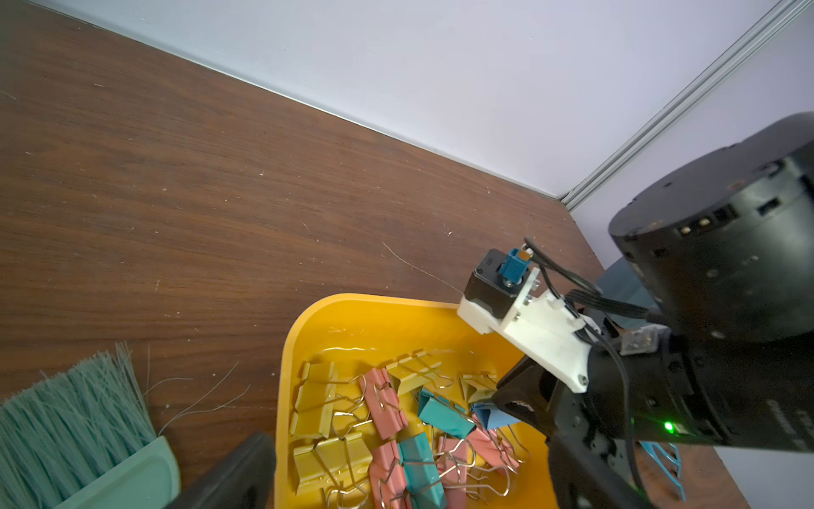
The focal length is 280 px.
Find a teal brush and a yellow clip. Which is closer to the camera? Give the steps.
Teal brush: at (83, 453), depth ~ 16.2 cm
Yellow clip: at (312, 416), depth ~ 21.4 cm
Compare the depths: 16.2 < 21.4
Closer: teal brush
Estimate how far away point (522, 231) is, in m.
0.558
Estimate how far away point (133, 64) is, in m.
0.327
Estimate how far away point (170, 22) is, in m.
0.348
